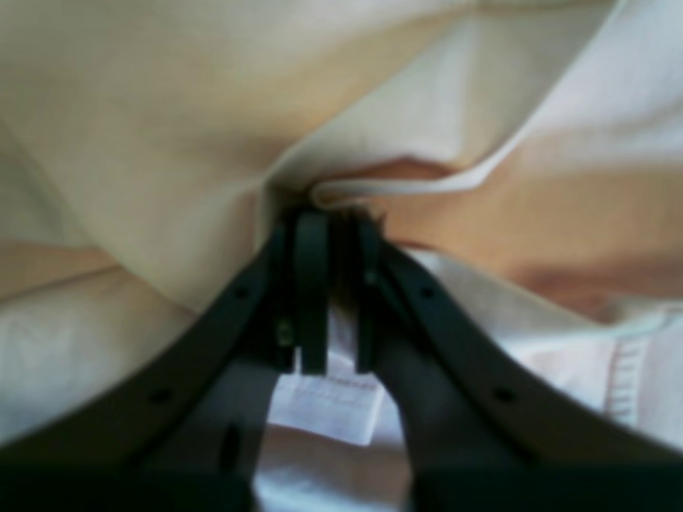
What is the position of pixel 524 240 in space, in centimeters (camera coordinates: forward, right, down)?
(12.7, 5.9, -0.5)

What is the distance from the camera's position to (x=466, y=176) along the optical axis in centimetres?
12.0

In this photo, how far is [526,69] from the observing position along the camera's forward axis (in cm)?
11.1

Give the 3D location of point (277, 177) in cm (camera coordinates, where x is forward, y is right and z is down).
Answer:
(11.7, -1.9, -2.4)

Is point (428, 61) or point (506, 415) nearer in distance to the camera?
point (506, 415)

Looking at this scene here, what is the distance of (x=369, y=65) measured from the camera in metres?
0.113

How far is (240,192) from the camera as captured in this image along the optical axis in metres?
0.125

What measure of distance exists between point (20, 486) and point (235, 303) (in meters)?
0.047

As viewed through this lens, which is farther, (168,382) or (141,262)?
(141,262)

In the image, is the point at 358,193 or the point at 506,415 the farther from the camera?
the point at 358,193

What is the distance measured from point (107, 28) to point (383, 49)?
0.088 metres

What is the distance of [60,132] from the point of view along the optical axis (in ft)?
0.401

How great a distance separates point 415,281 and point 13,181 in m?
0.137

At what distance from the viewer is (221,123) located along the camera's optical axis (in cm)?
12.1

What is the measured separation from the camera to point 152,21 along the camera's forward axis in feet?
0.396

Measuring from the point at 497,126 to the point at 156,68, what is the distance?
0.338 feet

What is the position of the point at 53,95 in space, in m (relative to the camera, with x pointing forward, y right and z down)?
(0.120, -0.091, -0.050)

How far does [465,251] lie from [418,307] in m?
0.054

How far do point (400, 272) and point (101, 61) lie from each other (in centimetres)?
10.9

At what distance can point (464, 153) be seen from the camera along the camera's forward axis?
4.69 inches

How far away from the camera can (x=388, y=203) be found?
12.4cm
